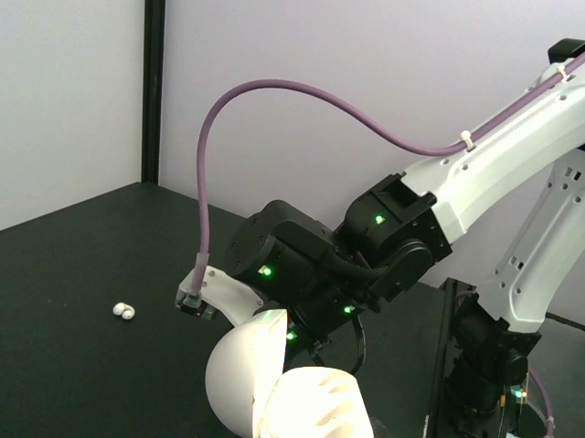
Q: Estimate the distance from the camera to the spot at pixel column 158, row 384.
[A] 19 centimeters [B] 30 centimeters [C] 46 centimeters [D] 71 centimeters
A: [C]
Q: Say whether the spot at pixel column 511, row 31 is located less than 80 centimeters from the camera that shot this.
[A] No [B] Yes
A: [B]
Q: distance from camera to the spot at pixel column 214, row 205?
[A] 36 centimeters [B] 95 centimeters [C] 59 centimeters [D] 154 centimeters
A: [B]
Q: Give me the difference in range between the spot at pixel column 159, row 224 and the spot at pixel column 167, row 419, the first being farther.
[A] 17 centimeters [B] 79 centimeters [C] 36 centimeters [D] 8 centimeters
A: [C]
